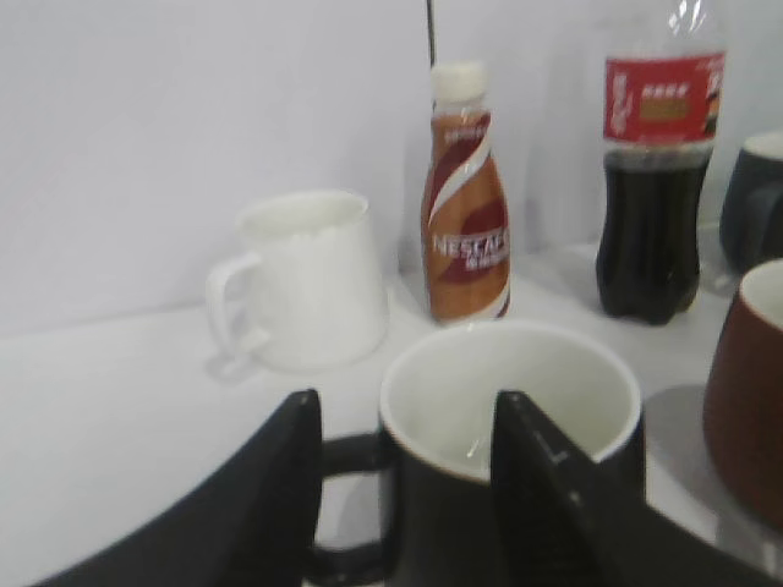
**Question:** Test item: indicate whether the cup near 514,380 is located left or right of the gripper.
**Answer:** With the gripper as reference, the cup near 514,380 sits to the right.

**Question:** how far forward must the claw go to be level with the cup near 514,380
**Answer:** In the gripper's forward direction, the gap from the tips to the cup near 514,380 measures 88mm.

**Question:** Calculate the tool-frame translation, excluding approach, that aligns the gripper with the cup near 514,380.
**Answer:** To line the gripper up with the cup near 514,380 in its own frame, it should move 41mm to the right and 41mm down.

